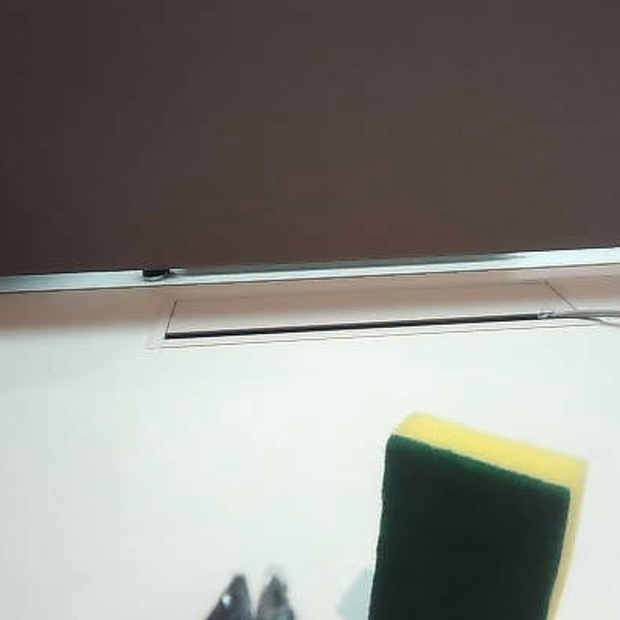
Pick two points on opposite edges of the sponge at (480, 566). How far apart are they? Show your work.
Physical span ≈ 7.1 cm
Endpoints: (380, 537), (560, 589)
Span in pixels = sqrt((560 - 380)^2 + (589 - 537)^2) = 187 px
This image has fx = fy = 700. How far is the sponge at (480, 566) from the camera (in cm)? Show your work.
Depth = focal length * physical span / span in pixels = 700 * 7.1 / 187 = 26.6 cm
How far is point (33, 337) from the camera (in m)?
0.622
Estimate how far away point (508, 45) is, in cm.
64.9
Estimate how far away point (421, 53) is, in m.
0.646
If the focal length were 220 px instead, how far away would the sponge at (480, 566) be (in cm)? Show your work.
Depth = focal length * physical span / span in pixels = 220 * 7.1 / 187 = 8.4 cm
